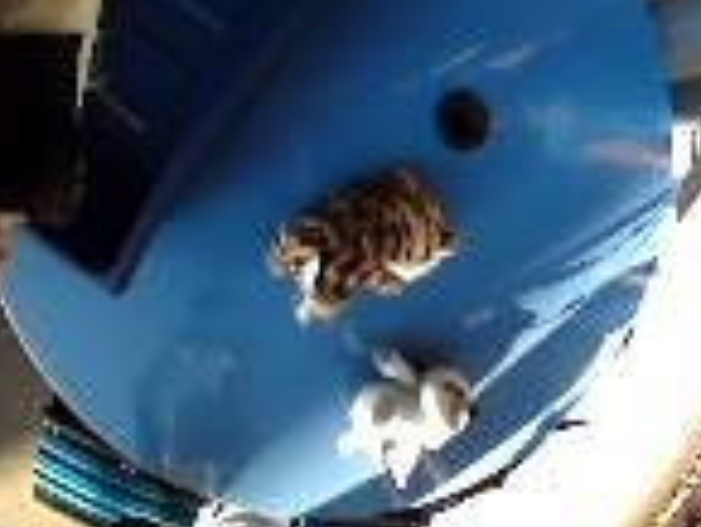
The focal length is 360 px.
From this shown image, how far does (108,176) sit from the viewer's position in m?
0.296

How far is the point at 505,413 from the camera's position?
50.2 cm

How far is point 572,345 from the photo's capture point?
519 mm

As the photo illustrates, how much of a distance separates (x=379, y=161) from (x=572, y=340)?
0.424m

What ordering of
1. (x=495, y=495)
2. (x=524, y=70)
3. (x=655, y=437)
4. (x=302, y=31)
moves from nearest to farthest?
(x=302, y=31), (x=524, y=70), (x=495, y=495), (x=655, y=437)

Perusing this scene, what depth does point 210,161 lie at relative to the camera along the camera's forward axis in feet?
1.058

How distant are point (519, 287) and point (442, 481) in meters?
0.306

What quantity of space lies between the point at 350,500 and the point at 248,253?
34.9 centimetres

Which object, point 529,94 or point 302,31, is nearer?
point 302,31

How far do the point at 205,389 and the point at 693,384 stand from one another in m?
3.855

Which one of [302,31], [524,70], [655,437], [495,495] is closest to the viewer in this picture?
[302,31]

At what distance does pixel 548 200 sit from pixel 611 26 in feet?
1.104

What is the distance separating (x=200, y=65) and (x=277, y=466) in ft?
1.400

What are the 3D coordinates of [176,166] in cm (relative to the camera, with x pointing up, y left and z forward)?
(5.8, 11.7, 23.0)

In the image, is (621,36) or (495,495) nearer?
(621,36)

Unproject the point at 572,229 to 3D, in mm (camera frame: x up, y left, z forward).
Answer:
(38, -319, 465)

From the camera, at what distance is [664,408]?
7.317 ft

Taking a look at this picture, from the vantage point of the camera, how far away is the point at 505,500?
1.844m

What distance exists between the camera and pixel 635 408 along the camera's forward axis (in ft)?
6.752

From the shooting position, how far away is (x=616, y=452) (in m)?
2.113

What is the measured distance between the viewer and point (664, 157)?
20.05 inches

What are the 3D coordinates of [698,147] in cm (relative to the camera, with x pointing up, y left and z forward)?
(66.3, -227.4, 161.0)

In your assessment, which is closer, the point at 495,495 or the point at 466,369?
the point at 466,369
